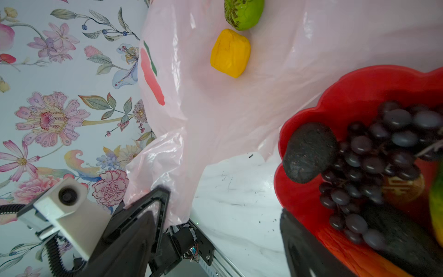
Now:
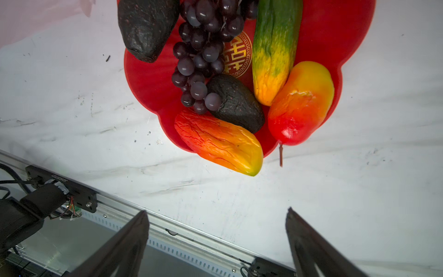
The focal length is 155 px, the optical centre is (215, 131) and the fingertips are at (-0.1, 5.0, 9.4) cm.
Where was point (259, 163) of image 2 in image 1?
out of view
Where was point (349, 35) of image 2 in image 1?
out of view
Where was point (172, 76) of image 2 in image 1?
[321, 197]
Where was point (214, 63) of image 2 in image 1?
[373, 197]
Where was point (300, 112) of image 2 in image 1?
out of view
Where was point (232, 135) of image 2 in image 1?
out of view
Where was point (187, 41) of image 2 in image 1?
[339, 169]
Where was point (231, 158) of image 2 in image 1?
out of view
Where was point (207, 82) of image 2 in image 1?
[359, 205]
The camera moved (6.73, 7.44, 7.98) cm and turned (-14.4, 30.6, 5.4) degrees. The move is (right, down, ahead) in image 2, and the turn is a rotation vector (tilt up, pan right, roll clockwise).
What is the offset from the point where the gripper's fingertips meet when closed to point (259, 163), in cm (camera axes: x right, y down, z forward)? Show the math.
Match in image 1: out of view, so can't triangulate
Depth ≈ 16.5 cm
Right of the camera ≈ 4.7 cm
Down from the camera ≈ 3.2 cm
From the fingertips = (right, down, depth) - fingertips = (4.7, 3.2, 16.5) - (-0.1, 5.0, 9.4) = (4.8, -1.8, 7.1) cm
Between the fingers? no
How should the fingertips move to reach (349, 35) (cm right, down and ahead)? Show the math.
Match in image 1: out of view, so can't triangulate
Depth ≈ 14.1 cm
Right of the camera ≈ 12.3 cm
Down from the camera ≈ -8.2 cm
From the fingertips = (right, down, depth) - fingertips = (12.3, -8.2, 14.1) - (-0.1, 5.0, 9.4) = (12.4, -13.2, 4.7) cm
Between the fingers? no
